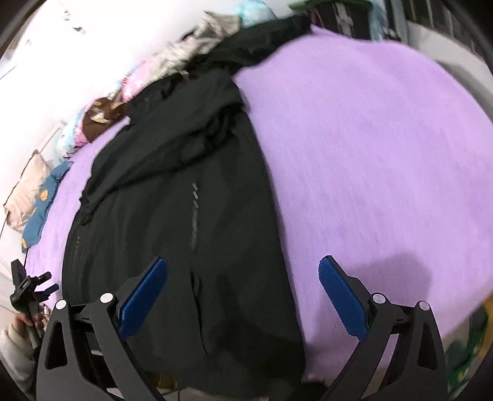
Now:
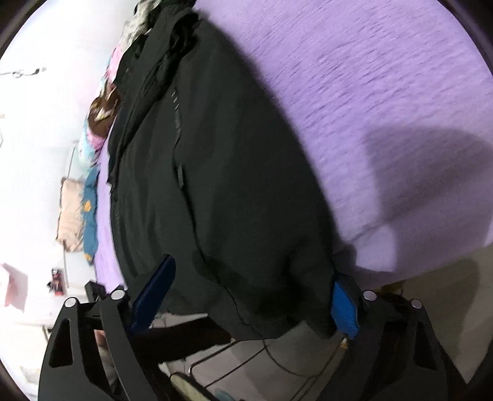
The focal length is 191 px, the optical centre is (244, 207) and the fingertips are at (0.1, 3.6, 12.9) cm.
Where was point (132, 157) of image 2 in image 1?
[126, 213]
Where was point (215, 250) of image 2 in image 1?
[210, 339]
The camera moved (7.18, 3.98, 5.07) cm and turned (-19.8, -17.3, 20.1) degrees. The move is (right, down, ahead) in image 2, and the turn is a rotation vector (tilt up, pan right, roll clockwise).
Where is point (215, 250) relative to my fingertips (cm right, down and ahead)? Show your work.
Same point in image 1: (210, 339)
Lens distortion: large, but it has little effect on this depth
With the camera's turn undone = (210, 339) rotated by (19.8, 17.3, -20.1) degrees = (299, 254)
Shift in x = 299 − 215 = 84 px
Pixels from centre = 299 − 244 = 55 px
Depth = (focal length × move right − pixels from centre × move ahead) ÷ shift = (191 × 7.18 − 55 × 5.07) ÷ 84 = (1371.38 − 278.85) ÷ 84 = 1092.53 ÷ 84 = 13.0 cm
Right of the camera = (x − centre x) × depth ÷ focal length = (215 − 244) × 13.0 ÷ 191 = -2.0 cm
Down from the camera = (y − centre y) × depth ÷ focal length = (250 − 207) × 13.0 ÷ 191 = 2.9 cm
From the fingertips = (right, down, depth) − fingertips = (-2.0, 2.9, 13.0) − (0.1, 3.6, 12.9) = (-2.1, -0.7, 0.1) cm
Between the fingers? maybe
